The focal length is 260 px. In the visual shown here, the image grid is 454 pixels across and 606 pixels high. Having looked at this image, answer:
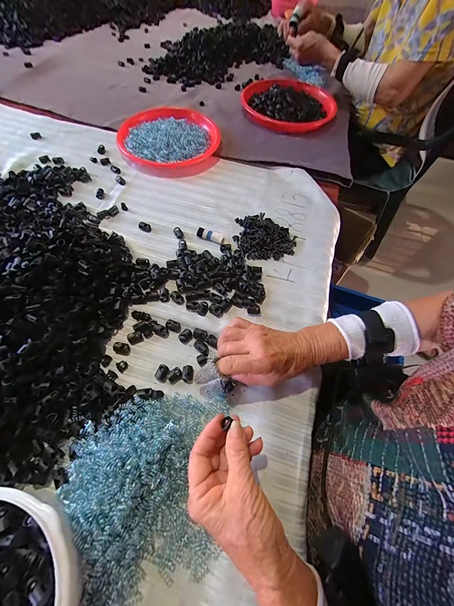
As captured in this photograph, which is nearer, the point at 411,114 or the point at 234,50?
the point at 411,114

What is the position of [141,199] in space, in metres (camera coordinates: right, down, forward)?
(-0.168, -0.204, 0.512)

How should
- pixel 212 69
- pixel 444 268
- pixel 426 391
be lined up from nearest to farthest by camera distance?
pixel 426 391, pixel 212 69, pixel 444 268

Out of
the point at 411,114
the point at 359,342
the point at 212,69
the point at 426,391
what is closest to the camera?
the point at 426,391

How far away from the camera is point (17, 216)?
1.417 ft

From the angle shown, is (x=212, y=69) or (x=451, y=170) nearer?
(x=212, y=69)

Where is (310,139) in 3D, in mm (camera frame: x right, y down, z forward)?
(189, -369, 587)

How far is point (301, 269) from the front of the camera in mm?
445

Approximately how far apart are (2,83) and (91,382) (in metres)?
0.856

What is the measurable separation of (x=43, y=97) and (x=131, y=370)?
787 mm

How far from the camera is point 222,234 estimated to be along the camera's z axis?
1.570 ft

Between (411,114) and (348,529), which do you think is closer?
(348,529)

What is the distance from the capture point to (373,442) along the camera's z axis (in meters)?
0.284

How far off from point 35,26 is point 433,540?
4.473 feet

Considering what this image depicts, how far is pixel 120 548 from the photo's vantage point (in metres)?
0.251

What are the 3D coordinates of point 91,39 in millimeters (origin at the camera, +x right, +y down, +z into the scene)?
(-426, -829, 819)

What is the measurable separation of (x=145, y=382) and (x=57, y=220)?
0.306 metres

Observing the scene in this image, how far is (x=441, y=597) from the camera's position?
0.169 metres

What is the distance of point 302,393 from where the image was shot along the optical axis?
350mm

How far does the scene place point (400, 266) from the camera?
3.865 ft

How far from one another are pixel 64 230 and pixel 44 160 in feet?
0.889

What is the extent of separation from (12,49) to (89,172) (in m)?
0.584

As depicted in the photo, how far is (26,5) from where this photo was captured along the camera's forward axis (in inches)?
30.31
